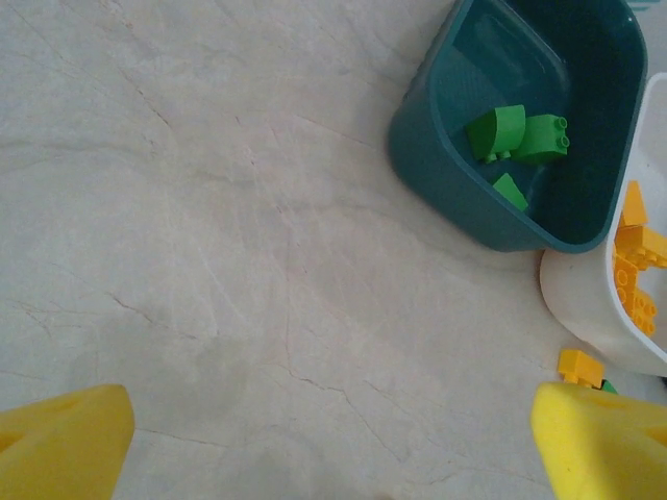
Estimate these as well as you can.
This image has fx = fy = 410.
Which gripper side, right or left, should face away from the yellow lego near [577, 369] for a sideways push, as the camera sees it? Left.
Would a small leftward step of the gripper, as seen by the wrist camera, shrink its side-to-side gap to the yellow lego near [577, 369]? No.
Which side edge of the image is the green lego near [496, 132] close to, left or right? Right.
